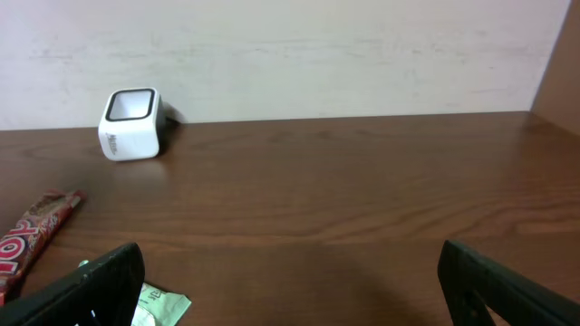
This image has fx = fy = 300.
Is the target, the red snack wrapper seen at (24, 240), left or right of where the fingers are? Left.
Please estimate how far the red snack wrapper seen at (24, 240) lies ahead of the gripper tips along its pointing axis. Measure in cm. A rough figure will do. 17 centimetres.
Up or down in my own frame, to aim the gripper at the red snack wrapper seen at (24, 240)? Down.
